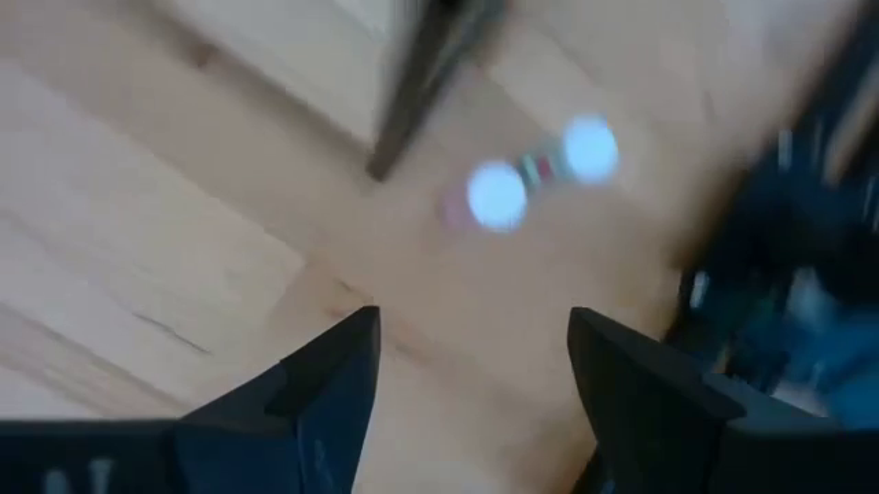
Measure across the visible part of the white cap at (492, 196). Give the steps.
True size ~ 2.6 cm
Opposite edges: (467, 196), (526, 196)
Size in pixels = 526 - 467 = 59 px
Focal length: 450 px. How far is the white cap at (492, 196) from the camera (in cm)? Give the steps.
Depth = focal length * true size / size in pixels = 450 * 2.6 / 59 = 19.8 cm
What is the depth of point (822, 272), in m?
0.252
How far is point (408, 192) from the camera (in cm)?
24.6
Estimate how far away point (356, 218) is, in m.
0.241
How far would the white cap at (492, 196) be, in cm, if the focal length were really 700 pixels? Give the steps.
Depth = focal length * true size / size in pixels = 700 * 2.6 / 59 = 30.8 cm
